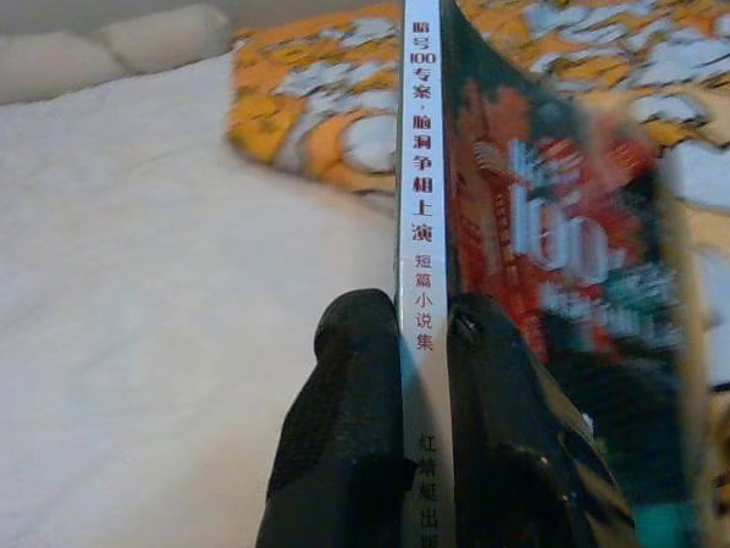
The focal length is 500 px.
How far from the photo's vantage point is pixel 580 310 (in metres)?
0.15

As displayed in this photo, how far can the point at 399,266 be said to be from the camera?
0.305 ft

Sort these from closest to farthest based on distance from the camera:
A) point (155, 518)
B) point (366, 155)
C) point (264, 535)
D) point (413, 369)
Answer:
1. point (264, 535)
2. point (413, 369)
3. point (155, 518)
4. point (366, 155)

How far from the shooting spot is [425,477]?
0.257 feet

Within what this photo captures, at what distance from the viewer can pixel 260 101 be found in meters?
0.85

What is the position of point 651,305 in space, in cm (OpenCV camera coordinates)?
(9.9, 1.1, 16.9)

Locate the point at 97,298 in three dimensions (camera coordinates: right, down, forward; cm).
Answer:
(-27.2, 2.5, 51.0)

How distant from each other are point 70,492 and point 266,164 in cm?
39.9

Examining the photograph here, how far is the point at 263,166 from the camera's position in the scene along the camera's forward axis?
0.67m

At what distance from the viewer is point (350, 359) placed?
2.96 inches

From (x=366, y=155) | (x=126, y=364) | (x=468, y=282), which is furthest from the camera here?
(x=366, y=155)

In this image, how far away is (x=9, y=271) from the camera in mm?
588

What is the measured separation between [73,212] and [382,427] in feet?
2.43

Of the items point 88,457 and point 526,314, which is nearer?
point 526,314

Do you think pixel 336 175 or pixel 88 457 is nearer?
pixel 88 457

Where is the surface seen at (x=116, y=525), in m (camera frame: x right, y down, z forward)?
(-0.160, 0.163, 0.323)

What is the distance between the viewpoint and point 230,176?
66.8 centimetres

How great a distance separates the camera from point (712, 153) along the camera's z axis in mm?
466

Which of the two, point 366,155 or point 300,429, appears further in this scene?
point 366,155

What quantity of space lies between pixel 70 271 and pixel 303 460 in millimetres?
596

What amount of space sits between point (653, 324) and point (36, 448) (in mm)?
420

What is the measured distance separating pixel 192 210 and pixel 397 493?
0.60 metres

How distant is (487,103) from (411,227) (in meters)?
0.07
